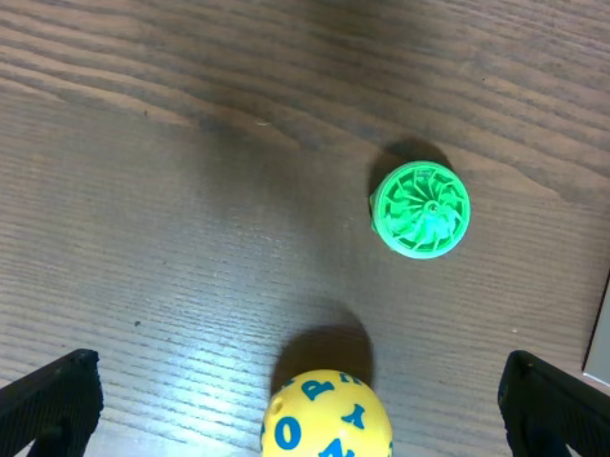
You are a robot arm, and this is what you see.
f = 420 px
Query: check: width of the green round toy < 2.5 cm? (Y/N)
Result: N.
